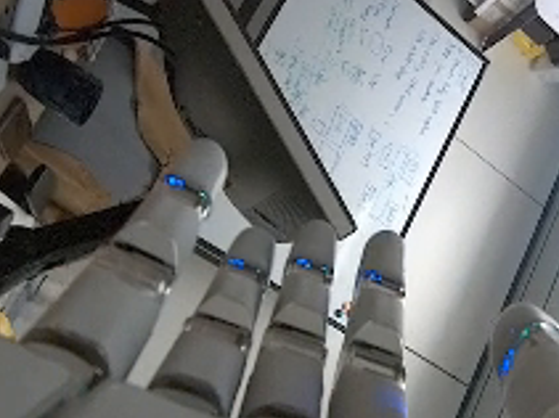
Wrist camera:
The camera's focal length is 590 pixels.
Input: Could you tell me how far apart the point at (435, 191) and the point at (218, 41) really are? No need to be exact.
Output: roughly 198 cm
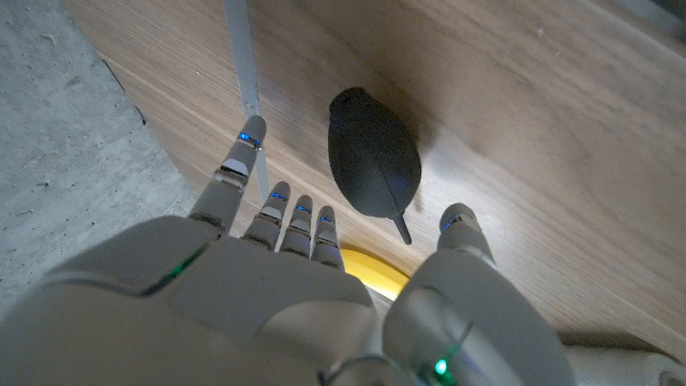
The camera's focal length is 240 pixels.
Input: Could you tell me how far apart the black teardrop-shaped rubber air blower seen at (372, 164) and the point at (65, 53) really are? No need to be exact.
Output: roughly 37 cm
